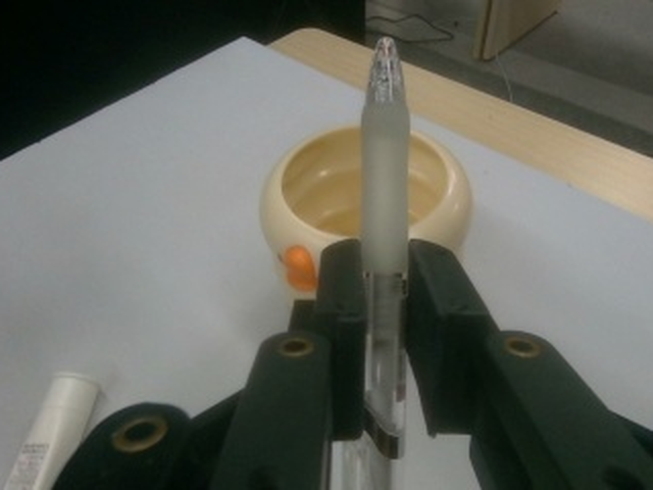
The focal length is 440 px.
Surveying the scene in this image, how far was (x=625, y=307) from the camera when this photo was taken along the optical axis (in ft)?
0.85

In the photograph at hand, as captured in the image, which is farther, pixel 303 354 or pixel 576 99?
pixel 576 99

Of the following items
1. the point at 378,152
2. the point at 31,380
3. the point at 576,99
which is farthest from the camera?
the point at 576,99

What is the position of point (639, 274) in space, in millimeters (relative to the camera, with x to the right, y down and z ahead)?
(199, 19, 272)

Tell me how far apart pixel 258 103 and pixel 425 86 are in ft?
0.57

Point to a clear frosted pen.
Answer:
(384, 154)

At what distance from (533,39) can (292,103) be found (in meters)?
1.71

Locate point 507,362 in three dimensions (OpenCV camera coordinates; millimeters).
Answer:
(27, 18, 65)

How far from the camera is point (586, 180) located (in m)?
0.36

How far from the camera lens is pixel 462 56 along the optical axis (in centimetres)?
170.4

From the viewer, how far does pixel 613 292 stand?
26.5 centimetres

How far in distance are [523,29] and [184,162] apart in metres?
1.79

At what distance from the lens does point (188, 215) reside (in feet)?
1.13

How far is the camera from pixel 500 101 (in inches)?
17.21

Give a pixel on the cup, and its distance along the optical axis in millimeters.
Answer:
[321, 188], 254 millimeters

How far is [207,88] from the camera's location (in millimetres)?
458

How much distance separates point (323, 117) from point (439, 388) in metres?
0.36

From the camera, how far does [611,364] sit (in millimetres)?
237

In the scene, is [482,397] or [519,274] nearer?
[482,397]
